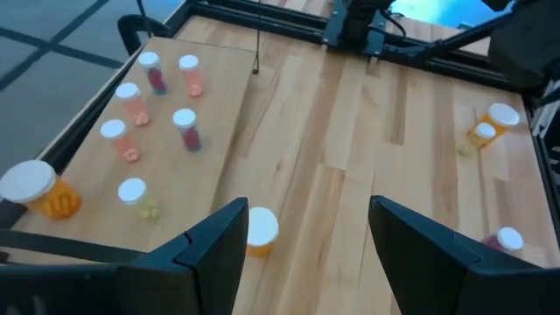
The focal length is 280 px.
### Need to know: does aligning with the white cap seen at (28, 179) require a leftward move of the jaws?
Yes

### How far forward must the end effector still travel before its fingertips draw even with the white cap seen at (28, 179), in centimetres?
16.0 centimetres

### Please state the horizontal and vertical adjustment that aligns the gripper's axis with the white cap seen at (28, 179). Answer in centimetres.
26.6 centimetres to the left / 5.9 centimetres down

